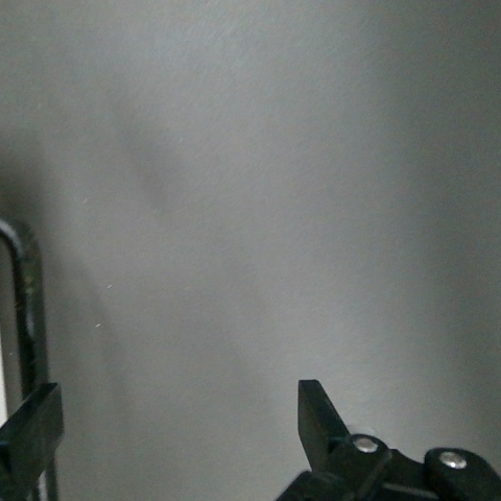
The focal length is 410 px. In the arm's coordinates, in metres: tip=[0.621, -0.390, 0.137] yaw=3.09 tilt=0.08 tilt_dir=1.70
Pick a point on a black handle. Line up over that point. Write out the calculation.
Black handle: at (27, 292)
Spot straight below the gripper: (191, 303)
Offset right in the image ≈ -0.059 m
Offset up in the image ≈ 0.049 m
Image right, in the arm's axes = (cos(yaw), sin(yaw)) = (cos(3.09), sin(3.09)) = (-0.999, 0.052)
Image up, in the arm's axes = (-sin(yaw), cos(yaw)) = (-0.052, -0.999)
Move = offset right * image right + offset up * image up = -0.059 * (-0.999, 0.052) + 0.049 * (-0.052, -0.999) = (0.056, -0.052) m
Target = tip + move = (0.621, -0.390) + (0.056, -0.052) = (0.677, -0.442) m
Distance to move = sqrt(0.056^2 + (-0.052)^2) = 0.076 m
Lined up before the move (within 0.02 m)? 0.076 >= 0.02, so no
